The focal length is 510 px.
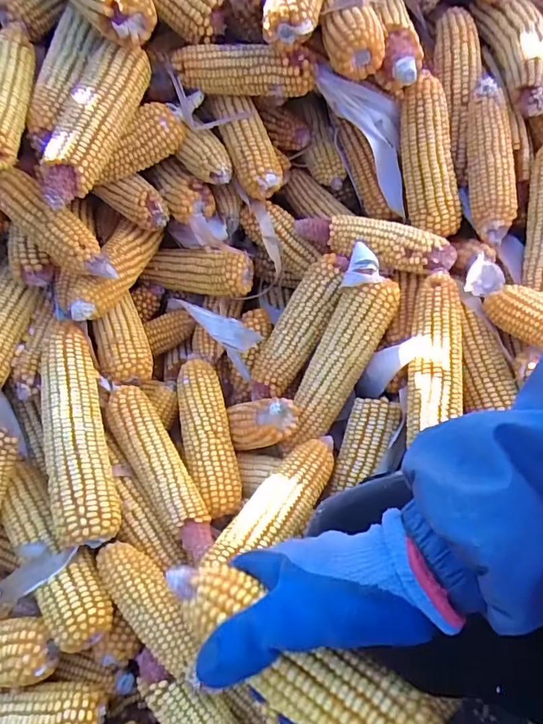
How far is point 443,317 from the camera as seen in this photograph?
510 millimetres

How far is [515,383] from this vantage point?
51.8 centimetres

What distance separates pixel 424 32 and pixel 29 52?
0.46 meters

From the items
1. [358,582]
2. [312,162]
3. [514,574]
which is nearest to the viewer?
[514,574]

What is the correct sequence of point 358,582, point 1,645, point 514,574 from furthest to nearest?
point 1,645
point 358,582
point 514,574

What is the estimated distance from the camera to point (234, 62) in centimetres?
53.6

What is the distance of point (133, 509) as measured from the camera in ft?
1.67

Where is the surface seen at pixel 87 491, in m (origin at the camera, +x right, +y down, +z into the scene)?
(-0.165, 0.117, 0.459)

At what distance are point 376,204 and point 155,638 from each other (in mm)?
508

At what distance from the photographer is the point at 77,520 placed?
0.45 m

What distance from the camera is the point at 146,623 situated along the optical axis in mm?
448

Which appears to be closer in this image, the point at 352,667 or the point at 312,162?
the point at 352,667

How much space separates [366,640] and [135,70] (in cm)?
54.8

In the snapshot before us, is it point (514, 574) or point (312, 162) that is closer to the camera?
point (514, 574)

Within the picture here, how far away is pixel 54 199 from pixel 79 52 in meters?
0.18

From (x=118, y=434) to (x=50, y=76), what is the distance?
374mm

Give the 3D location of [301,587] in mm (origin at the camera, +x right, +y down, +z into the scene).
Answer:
(16, 124, 280)

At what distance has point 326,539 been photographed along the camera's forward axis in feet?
1.03

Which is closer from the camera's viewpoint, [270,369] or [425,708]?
[425,708]

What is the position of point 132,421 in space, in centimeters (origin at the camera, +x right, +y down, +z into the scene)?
(-14.4, 6.2, 52.7)

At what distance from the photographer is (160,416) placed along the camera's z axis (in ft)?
1.86

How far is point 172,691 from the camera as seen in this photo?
448 millimetres

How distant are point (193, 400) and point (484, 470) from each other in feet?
1.16
